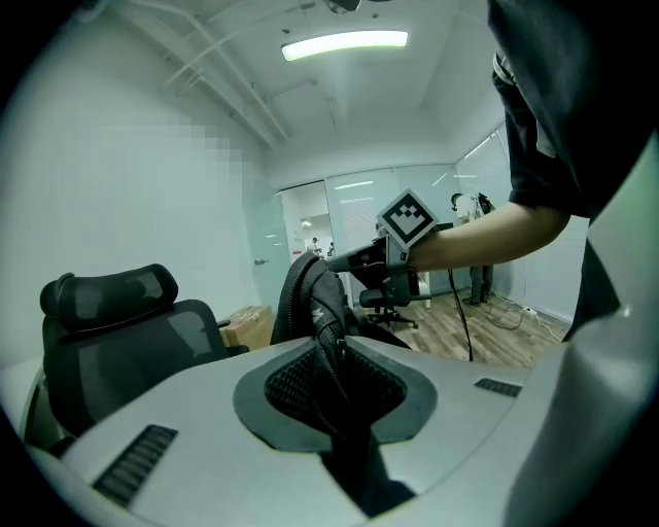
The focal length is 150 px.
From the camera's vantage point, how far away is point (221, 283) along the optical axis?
1712 mm

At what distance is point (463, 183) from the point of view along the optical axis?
2.509 meters

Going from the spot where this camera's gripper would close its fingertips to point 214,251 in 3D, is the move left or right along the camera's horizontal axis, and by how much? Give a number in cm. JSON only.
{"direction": "left", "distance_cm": 143.7}

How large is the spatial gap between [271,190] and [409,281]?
3515mm

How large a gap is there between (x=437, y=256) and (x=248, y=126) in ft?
12.702

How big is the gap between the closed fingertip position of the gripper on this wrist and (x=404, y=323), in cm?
221.8

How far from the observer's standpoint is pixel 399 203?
209 millimetres

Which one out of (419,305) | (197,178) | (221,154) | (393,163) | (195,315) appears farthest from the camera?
(393,163)

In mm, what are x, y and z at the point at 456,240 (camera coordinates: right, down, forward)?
(188, -32, 195)

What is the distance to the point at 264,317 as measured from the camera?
187.7 centimetres

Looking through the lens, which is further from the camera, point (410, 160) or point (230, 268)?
point (410, 160)

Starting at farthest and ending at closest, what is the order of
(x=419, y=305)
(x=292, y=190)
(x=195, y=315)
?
(x=292, y=190), (x=419, y=305), (x=195, y=315)

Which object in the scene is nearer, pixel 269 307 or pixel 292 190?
pixel 269 307

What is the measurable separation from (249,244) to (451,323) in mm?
3151

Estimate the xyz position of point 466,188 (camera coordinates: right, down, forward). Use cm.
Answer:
(283.4, -152.1, 246.2)

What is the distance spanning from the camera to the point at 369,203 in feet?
9.667

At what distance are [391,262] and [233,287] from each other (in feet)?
7.252

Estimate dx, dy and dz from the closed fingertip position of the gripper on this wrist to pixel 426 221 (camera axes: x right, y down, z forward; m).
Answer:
(0.127, -0.109, 0.086)

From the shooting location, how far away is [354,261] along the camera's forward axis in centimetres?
25.7

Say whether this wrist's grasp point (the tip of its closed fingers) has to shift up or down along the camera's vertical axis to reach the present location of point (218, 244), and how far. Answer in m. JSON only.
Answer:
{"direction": "up", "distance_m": 0.272}

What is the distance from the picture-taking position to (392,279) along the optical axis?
241mm

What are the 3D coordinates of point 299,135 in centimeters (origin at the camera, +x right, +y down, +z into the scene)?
(-73.4, -291.5, 297.6)

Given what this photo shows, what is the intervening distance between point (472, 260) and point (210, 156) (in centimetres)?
271.4

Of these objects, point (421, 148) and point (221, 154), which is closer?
point (221, 154)

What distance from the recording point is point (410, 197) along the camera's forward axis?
0.666ft

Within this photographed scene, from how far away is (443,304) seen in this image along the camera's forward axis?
2.239 m

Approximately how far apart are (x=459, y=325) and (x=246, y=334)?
2.544m
